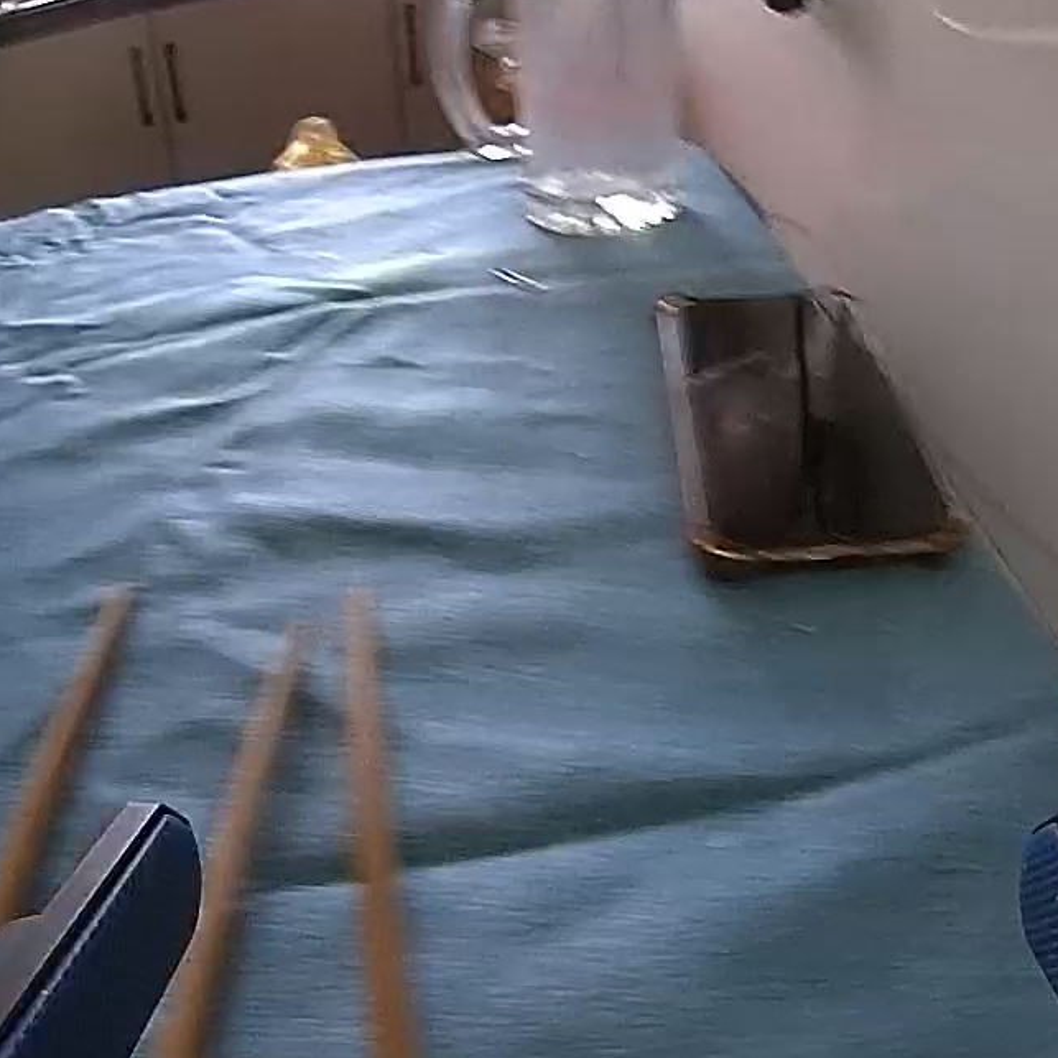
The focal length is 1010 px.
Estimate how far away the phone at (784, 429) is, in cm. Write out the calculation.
True size ~ 7.6 cm
Edge pixels: (676, 443), (903, 414)
Size in the image = sqrt((903 - 676)**2 + (443 - 414)**2) = 229 px
Distance = focal length * true size / size in the image = 1010 * 7.6 / 229 = 33.5 cm
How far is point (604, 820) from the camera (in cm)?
21.3
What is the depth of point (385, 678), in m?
0.25
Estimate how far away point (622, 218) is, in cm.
48.4
